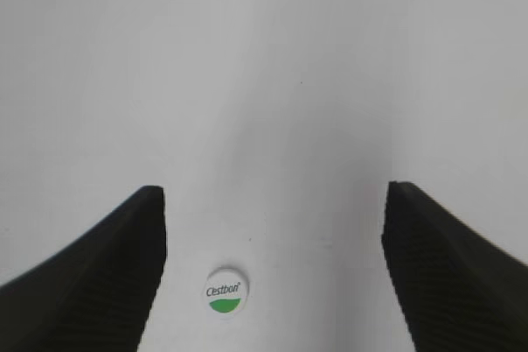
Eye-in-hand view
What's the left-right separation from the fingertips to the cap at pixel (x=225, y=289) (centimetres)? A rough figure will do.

3 cm left.

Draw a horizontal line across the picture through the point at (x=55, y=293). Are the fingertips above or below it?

Above.

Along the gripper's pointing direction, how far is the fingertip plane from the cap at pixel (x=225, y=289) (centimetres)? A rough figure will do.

13 cm.

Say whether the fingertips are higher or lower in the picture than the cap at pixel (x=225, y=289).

Higher.

